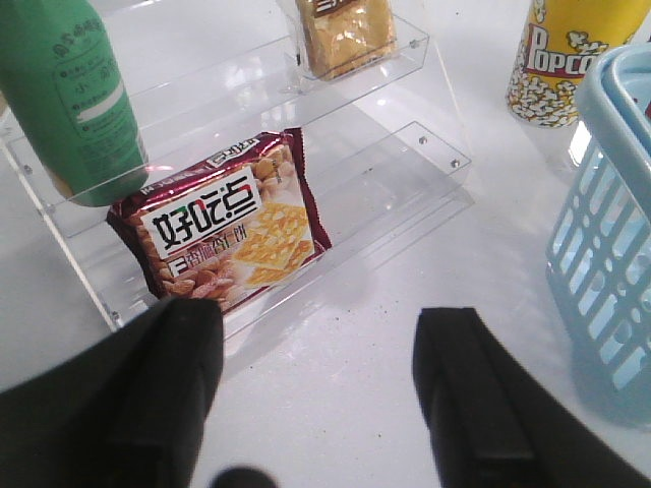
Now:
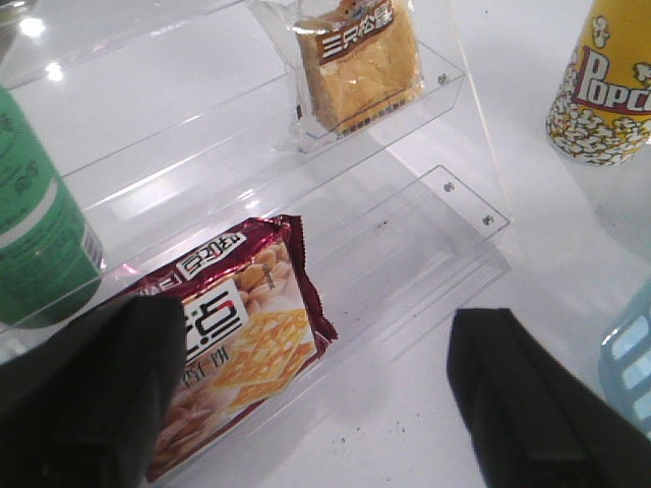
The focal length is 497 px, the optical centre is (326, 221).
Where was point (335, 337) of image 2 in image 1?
[329, 246]
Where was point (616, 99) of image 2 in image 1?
[556, 64]
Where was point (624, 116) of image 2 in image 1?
[564, 80]
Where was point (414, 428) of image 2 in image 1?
[394, 313]
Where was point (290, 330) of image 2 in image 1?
[293, 225]
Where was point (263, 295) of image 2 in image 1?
[273, 187]
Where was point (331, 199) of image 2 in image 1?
[325, 153]
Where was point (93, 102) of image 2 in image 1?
hidden
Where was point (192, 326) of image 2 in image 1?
[220, 200]
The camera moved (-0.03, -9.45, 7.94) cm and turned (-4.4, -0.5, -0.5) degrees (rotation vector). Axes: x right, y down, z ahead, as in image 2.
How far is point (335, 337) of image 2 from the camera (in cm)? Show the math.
Same point in image 1: (329, 246)
Lens distortion: small
Corrected for the turn = (329, 246) rotated by (4.4, 0.5, 0.5) degrees = (333, 208)
Shift in y = 208 - 337 = -129 px
Pixels from centre = 208 - 221 = -13 px
Depth = (focal length × move down - pixels from centre × move ahead) / shift = (497 × (-9.45) - (-13) × 7.94) / (-129) = (-4696.65 - (-103.22)) / (-129) = -4593.43 / (-129) = 35.6 cm
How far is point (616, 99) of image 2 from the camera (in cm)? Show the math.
Same point in image 1: (556, 64)
Lens distortion: small
Corrected for the turn = (556, 64) rotated by (4.4, 0.5, 0.5) degrees = (569, 22)
Shift in y = 22 - 99 = -77 px
Pixels from centre = 22 - 221 = -199 px
Depth = (focal length × move down - pixels from centre × move ahead) / shift = (497 × (-9.45) - (-199) × 7.94) / (-77) = (-4696.65 - (-1580.06)) / (-77) = -3116.59 / (-77) = 40.5 cm
